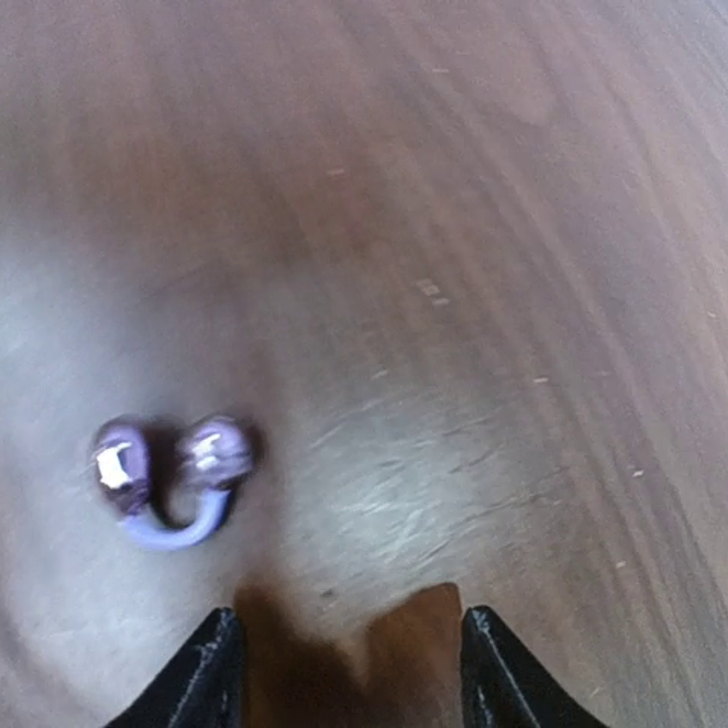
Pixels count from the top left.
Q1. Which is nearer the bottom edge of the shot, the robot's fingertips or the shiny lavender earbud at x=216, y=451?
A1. the robot's fingertips

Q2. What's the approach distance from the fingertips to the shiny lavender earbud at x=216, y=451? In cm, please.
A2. 2.0 centimeters

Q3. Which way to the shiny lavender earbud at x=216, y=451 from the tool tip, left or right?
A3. left

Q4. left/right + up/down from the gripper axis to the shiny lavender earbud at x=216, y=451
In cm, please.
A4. left by 2.6 centimeters, then up by 3.2 centimeters

